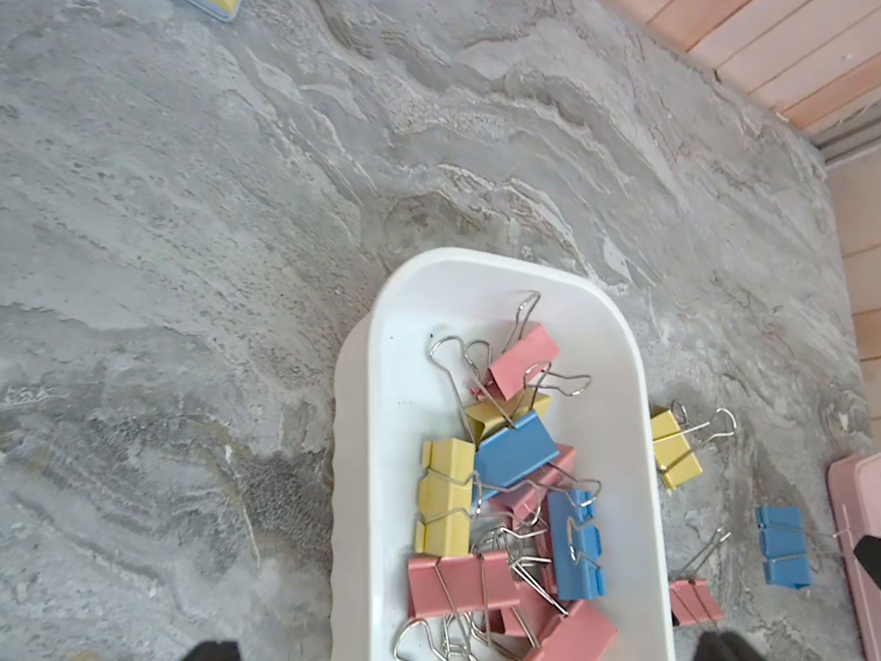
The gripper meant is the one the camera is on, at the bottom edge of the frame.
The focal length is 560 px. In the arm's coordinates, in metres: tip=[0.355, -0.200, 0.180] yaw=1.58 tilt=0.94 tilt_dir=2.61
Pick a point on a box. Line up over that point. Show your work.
Box: at (358, 520)
Spot straight below the gripper: (233, 577)
Gap right in the image ≈ 0.030 m
Gap up in the image ≈ 0.021 m
Image right, in the arm's axes = (cos(yaw), sin(yaw)) = (cos(1.58), sin(1.58)) = (-0.009, 1.000)
Image up, in the arm's axes = (-sin(yaw), cos(yaw)) = (-1.000, -0.009)
Move = gap right × image right + gap up × image up = 0.030 × (-0.009, 1.000) + 0.021 × (-1.000, -0.009) = (-0.021, 0.030) m
New position = tip + move = (0.355, -0.200) + (-0.021, 0.030) = (0.334, -0.170) m
Distance to move = √((-0.021)² + 0.030²) = 0.037 m
Lined up before moving (within 0.02 m)? 0.037 ≥ 0.02, so no
